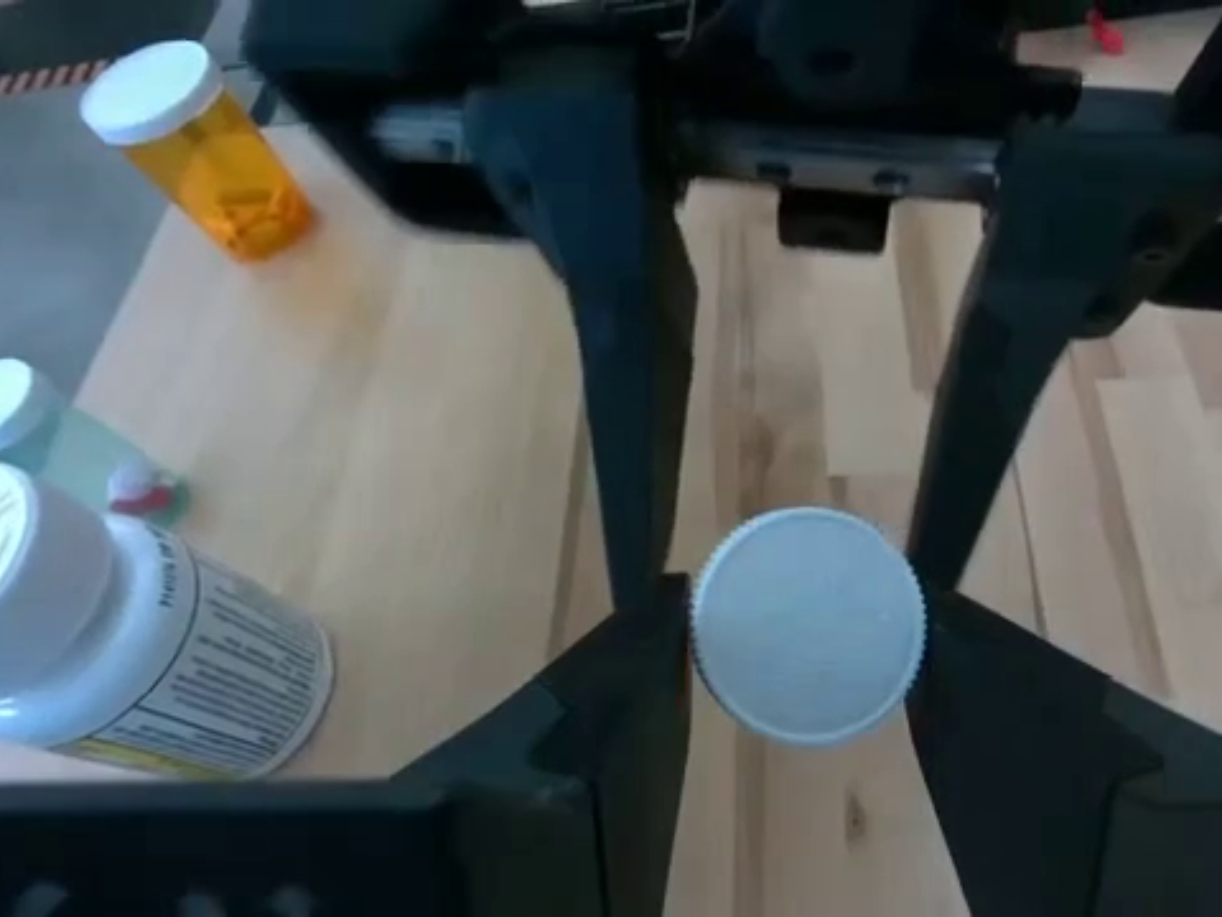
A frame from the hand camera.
Question: Determine the physical width of the white cap at (808, 599). I need it in meters. Answer in JSON.
Answer: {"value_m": 0.026}

Question: how wide is the small yellow vial at (164, 113), more than 0.05 meters? Answer in JSON.
Answer: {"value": false}

Question: The white cap at (808, 599) or the small yellow vial at (164, 113), which one's closer? Answer in JSON.
Answer: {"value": "white cap"}

